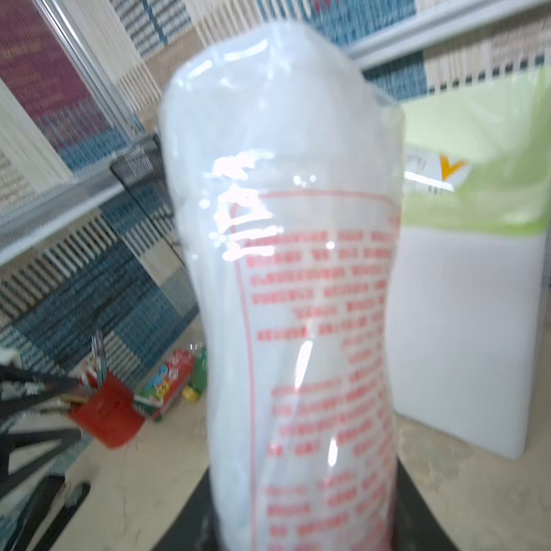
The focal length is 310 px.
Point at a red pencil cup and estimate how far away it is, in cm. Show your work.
Location: (110, 418)
Opposite edges: (92, 395), (133, 436)
Size in the image = √((133 - 92)² + (436 - 395)²) = 58 px
Physical size ≈ 10.9 cm
Distance = focal length · physical size / size in the image = 310 · 10.9 / 58 = 58.3 cm
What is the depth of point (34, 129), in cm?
58.6
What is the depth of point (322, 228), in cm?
5.6
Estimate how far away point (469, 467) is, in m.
0.351
